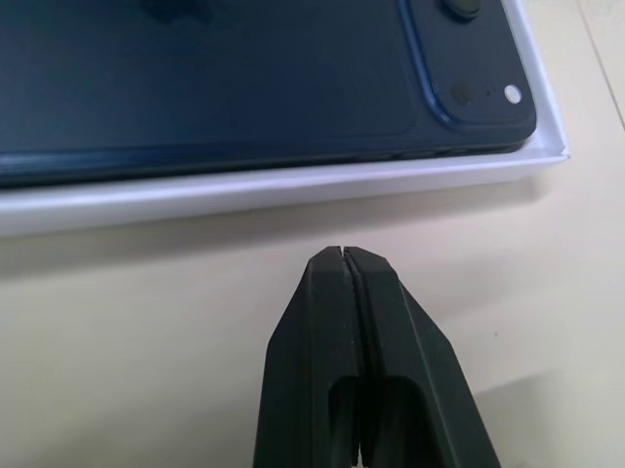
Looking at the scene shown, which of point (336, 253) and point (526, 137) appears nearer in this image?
point (336, 253)

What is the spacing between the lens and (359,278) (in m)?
0.075

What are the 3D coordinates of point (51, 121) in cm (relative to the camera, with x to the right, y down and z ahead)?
(-5.5, -2.4, 8.2)

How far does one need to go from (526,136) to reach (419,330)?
0.343 feet

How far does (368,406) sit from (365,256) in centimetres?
3.2

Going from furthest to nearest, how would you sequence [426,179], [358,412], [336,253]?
[426,179] > [336,253] > [358,412]

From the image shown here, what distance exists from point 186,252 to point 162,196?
18mm

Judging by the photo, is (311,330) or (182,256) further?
(182,256)

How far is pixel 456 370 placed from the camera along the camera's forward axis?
2.44 inches

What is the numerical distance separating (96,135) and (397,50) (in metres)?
0.090

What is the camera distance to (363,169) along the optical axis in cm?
11.0

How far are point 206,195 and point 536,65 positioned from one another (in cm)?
13.7

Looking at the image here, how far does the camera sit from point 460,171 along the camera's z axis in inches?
4.87

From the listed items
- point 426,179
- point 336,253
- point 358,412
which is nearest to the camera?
point 358,412

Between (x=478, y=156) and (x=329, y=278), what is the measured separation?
8.2 centimetres

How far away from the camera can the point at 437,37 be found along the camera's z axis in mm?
127

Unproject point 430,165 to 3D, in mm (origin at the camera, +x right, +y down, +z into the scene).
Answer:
(38, -21, 119)

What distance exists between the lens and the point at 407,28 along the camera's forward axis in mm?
123

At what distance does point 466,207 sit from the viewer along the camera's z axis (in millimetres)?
139

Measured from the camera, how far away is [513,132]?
0.132m

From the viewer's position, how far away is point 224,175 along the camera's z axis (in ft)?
0.316

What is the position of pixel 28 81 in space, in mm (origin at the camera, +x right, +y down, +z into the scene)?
(-60, -33, 82)

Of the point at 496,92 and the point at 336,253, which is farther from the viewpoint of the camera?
the point at 496,92
